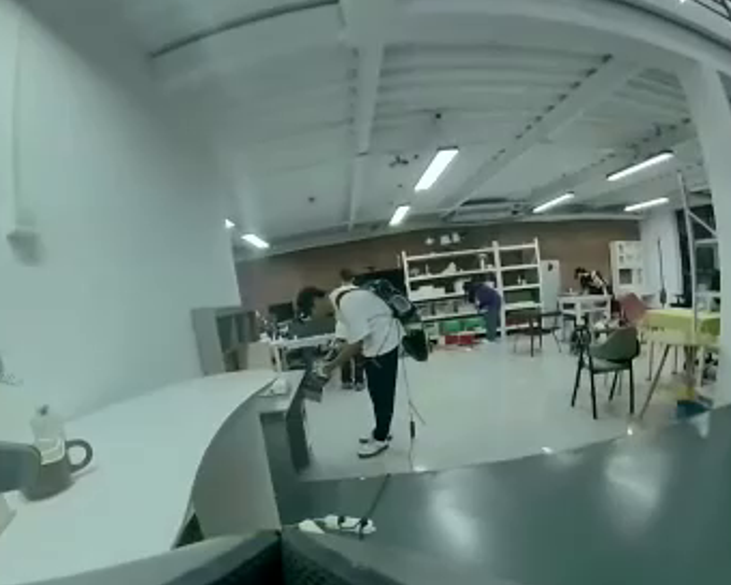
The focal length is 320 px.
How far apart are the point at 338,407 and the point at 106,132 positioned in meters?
3.211

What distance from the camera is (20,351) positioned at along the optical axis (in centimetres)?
49.9

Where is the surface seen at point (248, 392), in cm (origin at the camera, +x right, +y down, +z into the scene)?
(-30.1, 25.5, 77.4)

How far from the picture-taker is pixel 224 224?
8.039 feet

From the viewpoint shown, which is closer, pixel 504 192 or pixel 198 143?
pixel 198 143

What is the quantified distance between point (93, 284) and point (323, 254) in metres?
4.315

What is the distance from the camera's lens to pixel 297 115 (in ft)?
9.006

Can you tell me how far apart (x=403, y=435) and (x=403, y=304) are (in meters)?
1.114

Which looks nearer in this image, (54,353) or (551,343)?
(54,353)

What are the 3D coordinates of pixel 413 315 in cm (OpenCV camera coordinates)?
(36.2, 16.2, 248.5)

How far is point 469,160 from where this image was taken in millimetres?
4345

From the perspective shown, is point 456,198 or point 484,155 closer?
point 484,155

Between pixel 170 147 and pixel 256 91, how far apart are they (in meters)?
0.965

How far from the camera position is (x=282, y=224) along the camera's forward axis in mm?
5590

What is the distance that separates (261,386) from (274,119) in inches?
103.40

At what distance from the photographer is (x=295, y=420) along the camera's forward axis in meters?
2.131

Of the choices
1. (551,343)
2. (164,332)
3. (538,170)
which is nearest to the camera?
(164,332)

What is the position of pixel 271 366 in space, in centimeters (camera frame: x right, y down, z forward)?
(-64.0, 50.4, 213.7)

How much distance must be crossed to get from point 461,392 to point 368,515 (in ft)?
8.512

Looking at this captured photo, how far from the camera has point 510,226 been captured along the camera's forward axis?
5.595 meters

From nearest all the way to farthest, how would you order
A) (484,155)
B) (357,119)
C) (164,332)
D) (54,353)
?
(54,353)
(164,332)
(357,119)
(484,155)

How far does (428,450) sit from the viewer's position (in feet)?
7.565

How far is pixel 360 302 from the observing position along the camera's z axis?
2349mm
